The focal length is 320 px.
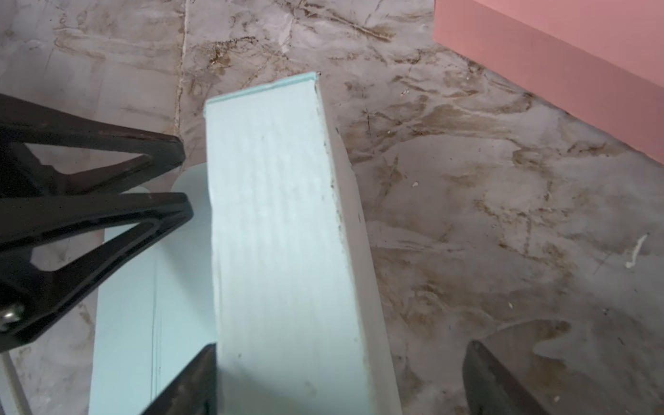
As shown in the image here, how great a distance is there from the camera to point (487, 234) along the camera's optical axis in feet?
0.572

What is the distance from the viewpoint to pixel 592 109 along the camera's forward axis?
16.1 centimetres

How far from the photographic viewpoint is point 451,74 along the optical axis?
0.198 m

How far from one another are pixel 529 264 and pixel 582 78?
0.300 ft

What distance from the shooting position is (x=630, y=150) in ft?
0.537

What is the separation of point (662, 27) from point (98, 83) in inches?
15.11

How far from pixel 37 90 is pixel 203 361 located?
1.151 feet

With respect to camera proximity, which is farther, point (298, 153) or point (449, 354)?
point (449, 354)

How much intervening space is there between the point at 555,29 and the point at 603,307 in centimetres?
12.8

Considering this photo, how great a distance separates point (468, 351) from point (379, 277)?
0.091 metres

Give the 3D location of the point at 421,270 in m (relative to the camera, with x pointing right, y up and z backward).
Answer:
(0.050, -0.032, -0.180)

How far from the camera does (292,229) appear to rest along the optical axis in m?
0.093

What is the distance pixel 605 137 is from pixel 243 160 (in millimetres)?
191

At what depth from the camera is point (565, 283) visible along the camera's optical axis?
0.161m

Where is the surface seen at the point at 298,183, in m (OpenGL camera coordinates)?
(-0.010, 0.007, -0.096)

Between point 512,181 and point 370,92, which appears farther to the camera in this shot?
point 370,92

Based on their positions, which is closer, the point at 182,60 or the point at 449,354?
the point at 449,354

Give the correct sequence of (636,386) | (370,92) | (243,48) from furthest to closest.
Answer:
(243,48)
(370,92)
(636,386)

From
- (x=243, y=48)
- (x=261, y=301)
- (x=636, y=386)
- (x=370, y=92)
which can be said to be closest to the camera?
(x=261, y=301)

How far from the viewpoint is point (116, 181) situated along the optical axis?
6.16 inches

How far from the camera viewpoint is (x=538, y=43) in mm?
154

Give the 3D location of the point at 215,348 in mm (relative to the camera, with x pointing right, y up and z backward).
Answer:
(-32, -36, -95)

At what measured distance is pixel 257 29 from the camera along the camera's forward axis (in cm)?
24.8
